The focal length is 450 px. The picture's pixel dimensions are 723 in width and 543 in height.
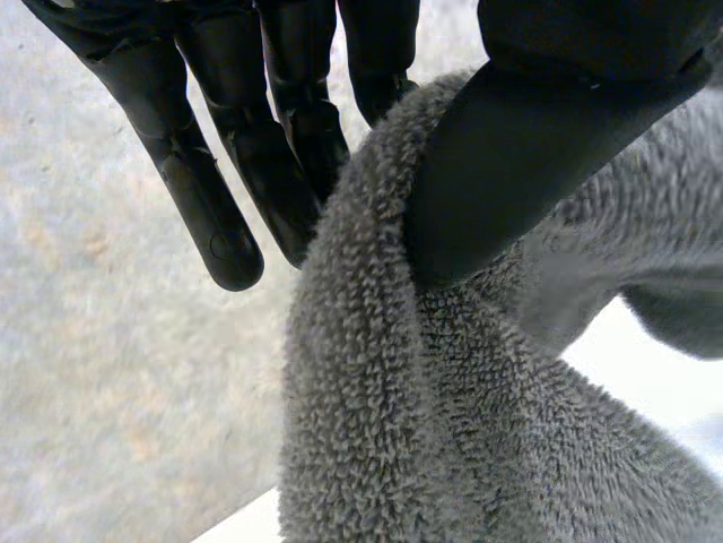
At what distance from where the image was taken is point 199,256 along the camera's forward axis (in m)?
0.621

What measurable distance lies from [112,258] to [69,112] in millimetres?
195

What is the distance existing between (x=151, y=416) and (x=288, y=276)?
10.44 inches

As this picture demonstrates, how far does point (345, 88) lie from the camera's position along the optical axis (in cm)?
71.4

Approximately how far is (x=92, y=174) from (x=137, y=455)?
372 mm

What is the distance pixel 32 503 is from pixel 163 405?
17.6 cm

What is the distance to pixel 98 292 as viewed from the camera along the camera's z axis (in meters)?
0.570

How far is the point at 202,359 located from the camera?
616 millimetres

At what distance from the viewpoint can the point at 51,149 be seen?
1.827ft

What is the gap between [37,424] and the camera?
53.7cm

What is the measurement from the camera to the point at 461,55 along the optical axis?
801mm

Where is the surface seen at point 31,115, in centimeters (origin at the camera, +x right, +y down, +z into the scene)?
(-41.5, -20.0, 55.0)

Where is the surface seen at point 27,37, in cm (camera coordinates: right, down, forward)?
(-42.0, -29.8, 55.3)

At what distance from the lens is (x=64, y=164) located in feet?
1.843

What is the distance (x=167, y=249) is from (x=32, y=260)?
156 millimetres

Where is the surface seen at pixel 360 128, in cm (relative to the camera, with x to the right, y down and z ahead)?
(-0.3, -24.0, 72.4)

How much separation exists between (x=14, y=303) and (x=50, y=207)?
0.125 m

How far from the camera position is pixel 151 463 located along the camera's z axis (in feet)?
1.916
